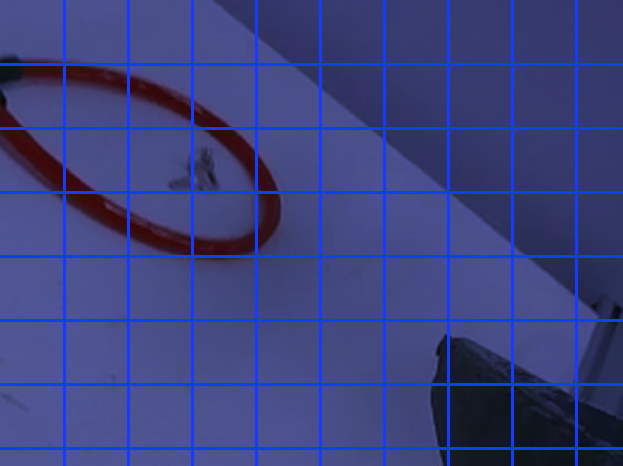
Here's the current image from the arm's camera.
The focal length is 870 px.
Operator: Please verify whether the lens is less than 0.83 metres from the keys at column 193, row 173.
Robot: Yes.
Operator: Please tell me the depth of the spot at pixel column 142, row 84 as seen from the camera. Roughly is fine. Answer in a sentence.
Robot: It's 0.63 metres away.
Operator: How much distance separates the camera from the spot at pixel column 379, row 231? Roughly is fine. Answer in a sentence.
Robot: The spot at pixel column 379, row 231 sits about 0.68 metres away.
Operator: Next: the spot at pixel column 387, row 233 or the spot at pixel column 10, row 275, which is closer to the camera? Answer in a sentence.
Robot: The spot at pixel column 10, row 275 is the nearer one.
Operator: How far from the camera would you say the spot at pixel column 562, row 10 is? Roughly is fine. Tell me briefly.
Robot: About 0.75 metres.
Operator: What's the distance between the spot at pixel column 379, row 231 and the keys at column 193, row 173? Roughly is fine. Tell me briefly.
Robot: Looks like 0.16 metres.
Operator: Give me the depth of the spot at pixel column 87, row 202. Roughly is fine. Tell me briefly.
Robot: 0.50 metres.
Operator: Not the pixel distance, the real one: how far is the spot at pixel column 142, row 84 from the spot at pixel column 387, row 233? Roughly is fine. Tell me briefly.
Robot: Close to 0.22 metres.
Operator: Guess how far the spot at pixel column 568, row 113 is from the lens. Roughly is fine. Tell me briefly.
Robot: Approximately 0.78 metres.
